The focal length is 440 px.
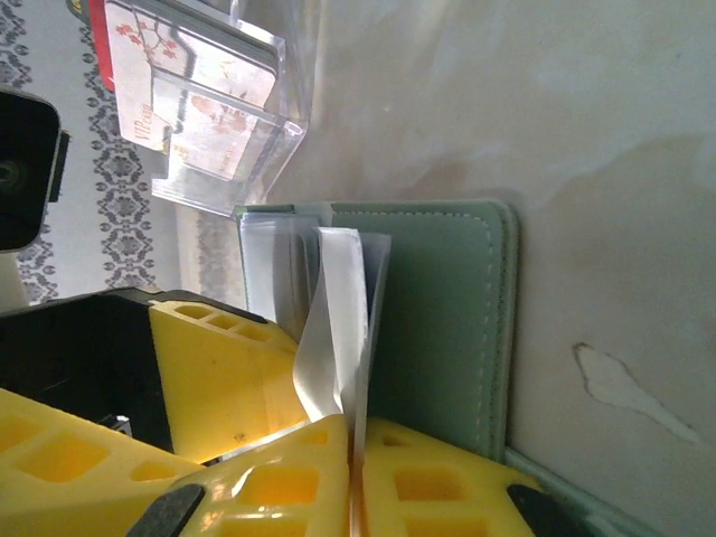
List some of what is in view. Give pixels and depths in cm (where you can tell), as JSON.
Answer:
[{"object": "card holder", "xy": [439, 301], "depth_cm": 8.2}, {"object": "clear tray", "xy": [225, 112]}, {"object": "clear sleeve", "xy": [333, 324]}]

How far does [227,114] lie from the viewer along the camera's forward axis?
0.171 m

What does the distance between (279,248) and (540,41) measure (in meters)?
0.099

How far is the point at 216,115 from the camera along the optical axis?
0.569ft

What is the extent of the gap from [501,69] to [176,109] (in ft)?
0.476

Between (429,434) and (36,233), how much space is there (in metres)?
0.125

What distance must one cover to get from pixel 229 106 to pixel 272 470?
13.5 cm

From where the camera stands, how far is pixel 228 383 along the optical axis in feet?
0.455

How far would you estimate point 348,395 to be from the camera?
0.092 meters

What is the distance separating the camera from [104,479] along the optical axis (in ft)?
0.228

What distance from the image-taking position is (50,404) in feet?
0.425

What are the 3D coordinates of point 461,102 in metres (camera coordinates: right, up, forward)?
(0.018, 0.030, 0.078)

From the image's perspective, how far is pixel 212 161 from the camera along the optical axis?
8.20 inches

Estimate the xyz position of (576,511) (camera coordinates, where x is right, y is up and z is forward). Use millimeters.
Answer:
(32, -34, 63)

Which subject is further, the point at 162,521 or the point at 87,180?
the point at 87,180

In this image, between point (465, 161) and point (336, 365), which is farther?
point (336, 365)

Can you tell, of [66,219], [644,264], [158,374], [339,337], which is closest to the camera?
[644,264]

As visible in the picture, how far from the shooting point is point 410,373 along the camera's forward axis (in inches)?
3.58
